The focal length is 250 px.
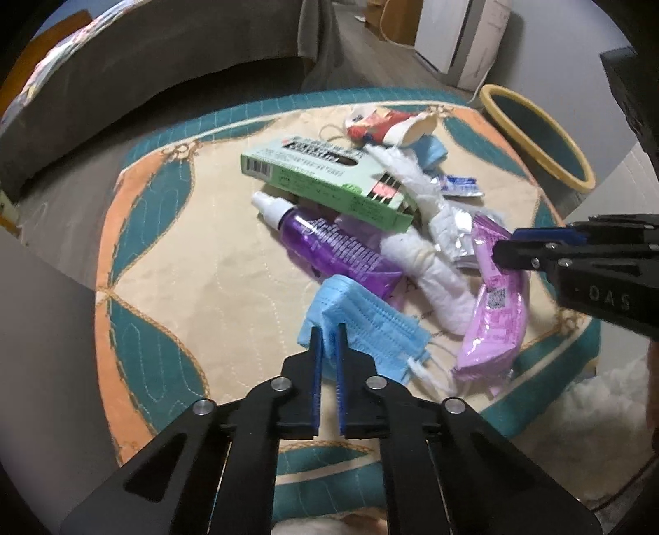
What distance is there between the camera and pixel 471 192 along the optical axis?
8.15 inches

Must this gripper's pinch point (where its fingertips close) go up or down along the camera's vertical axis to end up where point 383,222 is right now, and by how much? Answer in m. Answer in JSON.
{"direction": "up", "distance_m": 0.066}

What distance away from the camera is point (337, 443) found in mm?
133

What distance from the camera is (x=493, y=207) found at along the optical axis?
0.691 feet

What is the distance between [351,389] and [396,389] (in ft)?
0.049

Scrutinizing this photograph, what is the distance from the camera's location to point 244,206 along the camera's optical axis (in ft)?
0.662

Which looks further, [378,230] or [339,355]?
[378,230]

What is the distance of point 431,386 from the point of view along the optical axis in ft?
0.473

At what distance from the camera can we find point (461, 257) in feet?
0.552

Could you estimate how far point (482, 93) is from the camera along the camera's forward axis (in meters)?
0.274

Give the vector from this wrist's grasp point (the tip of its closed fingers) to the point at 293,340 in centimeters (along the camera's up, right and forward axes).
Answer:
(-1.0, -2.4, 3.1)

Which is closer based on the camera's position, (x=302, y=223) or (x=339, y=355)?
(x=339, y=355)

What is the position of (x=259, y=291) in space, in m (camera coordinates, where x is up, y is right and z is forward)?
(-0.013, -0.050, 0.174)

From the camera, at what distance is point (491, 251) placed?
0.462 feet

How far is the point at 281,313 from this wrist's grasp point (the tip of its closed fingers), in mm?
50

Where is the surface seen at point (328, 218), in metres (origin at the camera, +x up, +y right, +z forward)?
(0.036, -0.001, 0.171)

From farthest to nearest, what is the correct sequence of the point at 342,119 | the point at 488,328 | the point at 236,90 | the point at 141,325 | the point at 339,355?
the point at 236,90 → the point at 342,119 → the point at 141,325 → the point at 488,328 → the point at 339,355

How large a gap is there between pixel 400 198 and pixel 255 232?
0.111m

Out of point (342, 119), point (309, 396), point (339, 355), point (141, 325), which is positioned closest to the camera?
point (309, 396)

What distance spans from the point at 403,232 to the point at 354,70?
989mm

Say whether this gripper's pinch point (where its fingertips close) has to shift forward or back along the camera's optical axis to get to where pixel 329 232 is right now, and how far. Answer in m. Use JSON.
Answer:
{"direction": "forward", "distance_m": 0.033}

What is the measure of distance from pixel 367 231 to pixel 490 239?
0.277 ft

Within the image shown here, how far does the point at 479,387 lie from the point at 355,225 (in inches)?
5.78

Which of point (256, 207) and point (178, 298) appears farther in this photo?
point (256, 207)

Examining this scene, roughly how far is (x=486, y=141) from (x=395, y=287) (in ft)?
0.847

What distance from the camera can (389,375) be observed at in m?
0.140

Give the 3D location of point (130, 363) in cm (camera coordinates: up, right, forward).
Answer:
(-7.1, -15.4, 14.1)
